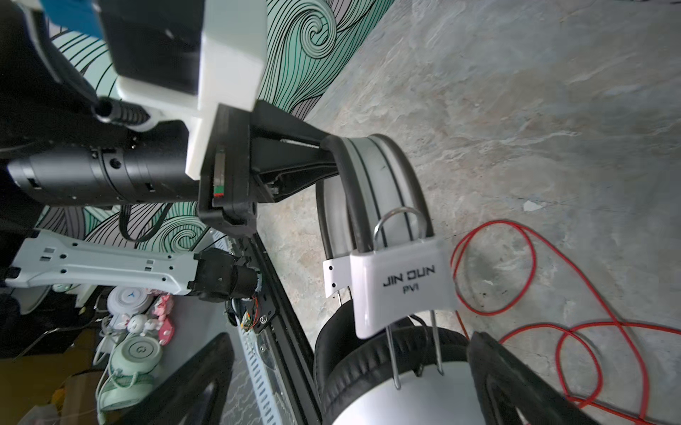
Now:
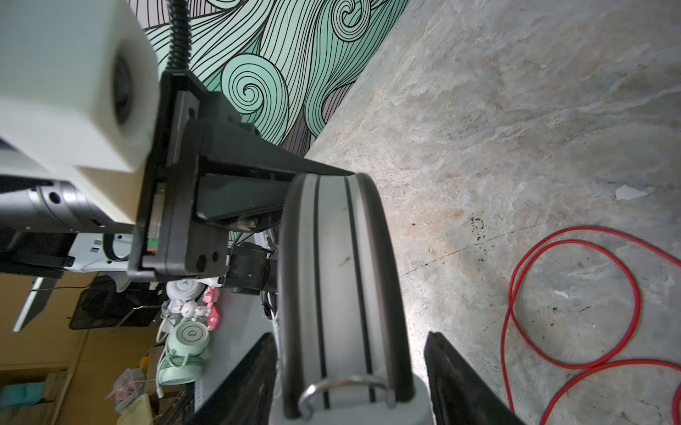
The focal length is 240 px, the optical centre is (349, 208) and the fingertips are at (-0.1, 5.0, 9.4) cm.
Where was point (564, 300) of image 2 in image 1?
[490, 287]
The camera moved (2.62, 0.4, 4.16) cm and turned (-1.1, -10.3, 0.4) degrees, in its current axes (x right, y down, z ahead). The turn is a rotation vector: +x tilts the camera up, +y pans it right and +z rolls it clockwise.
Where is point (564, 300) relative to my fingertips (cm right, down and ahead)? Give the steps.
Match in image 1: (490, 287)
Lens distortion: small
Without the rotation = (490, 287) rotated by (1.1, 10.3, -0.4) degrees = (555, 291)
Shift in x = 555 - 564 = -9 px, too small to triangulate
Estimated depth ≈ 24.4 cm
Right of the camera ≈ 21.7 cm
Down from the camera ≈ 8.8 cm
Offset = (right, down, depth) - fingertips = (21.7, 8.8, 24.4) - (-0.1, 5.0, 9.4) = (21.8, 3.8, 15.0) cm
Between the fingers? no
